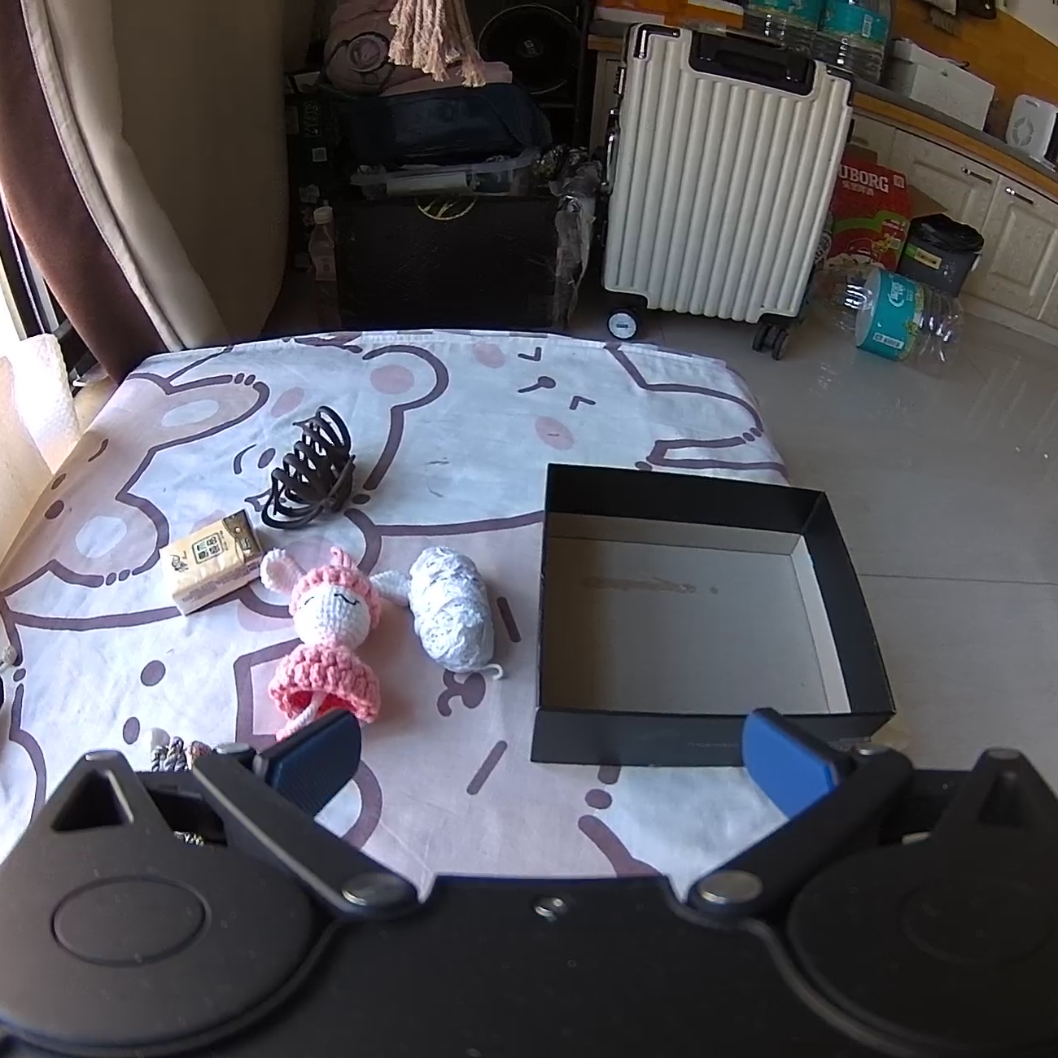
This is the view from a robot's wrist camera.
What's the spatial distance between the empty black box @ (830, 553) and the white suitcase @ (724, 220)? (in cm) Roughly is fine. Roughly 69 centimetres in a straight line.
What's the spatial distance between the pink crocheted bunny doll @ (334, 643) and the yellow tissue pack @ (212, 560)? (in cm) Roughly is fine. Roughly 13 centimetres in a straight line.
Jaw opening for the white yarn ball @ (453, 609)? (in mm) Probably around 47 millimetres.
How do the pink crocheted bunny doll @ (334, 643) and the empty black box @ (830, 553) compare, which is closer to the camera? It looks like the pink crocheted bunny doll is nearer.
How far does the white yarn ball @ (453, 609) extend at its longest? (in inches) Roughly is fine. My estimate is 3 inches.
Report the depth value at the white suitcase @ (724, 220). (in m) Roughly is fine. Roughly 0.82 metres.
